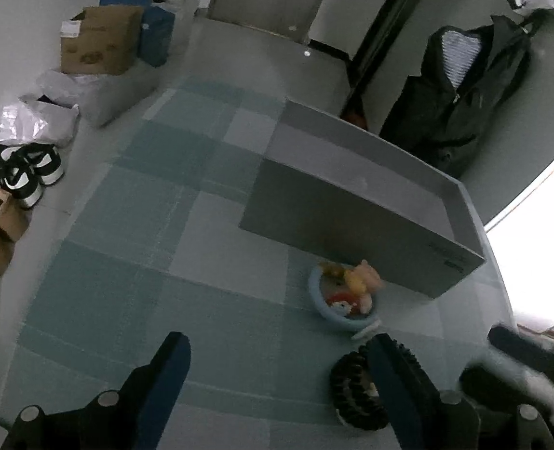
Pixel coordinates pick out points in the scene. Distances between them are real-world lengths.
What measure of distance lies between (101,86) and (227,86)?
730 mm

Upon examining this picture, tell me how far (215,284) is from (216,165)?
0.107 metres

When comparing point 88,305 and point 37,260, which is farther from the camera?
point 37,260

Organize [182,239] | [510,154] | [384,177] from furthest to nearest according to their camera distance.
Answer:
1. [510,154]
2. [384,177]
3. [182,239]

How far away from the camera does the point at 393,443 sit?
0.135 metres

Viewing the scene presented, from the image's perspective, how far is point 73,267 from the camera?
0.142 meters

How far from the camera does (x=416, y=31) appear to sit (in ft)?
2.877

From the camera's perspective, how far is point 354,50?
2.052m

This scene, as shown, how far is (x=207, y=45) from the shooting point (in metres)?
1.498

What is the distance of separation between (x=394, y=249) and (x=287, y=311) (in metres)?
0.085

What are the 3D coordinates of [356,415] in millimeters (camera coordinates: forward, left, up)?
(131, -43, -100)

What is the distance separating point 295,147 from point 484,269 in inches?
9.99

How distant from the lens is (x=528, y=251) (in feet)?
1.553

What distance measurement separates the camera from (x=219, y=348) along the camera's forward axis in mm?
146

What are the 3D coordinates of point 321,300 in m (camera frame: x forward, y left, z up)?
(0.172, -0.027, -0.045)

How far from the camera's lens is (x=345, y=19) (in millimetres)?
1862

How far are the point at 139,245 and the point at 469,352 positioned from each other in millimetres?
271

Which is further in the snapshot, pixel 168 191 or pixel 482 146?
pixel 482 146

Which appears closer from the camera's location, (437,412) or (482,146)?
(437,412)

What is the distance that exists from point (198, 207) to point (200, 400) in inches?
4.97

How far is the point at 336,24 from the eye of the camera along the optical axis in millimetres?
1913

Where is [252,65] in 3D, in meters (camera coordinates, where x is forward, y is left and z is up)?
(1.451, 0.131, 0.873)

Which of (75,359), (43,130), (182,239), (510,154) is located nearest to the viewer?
(75,359)
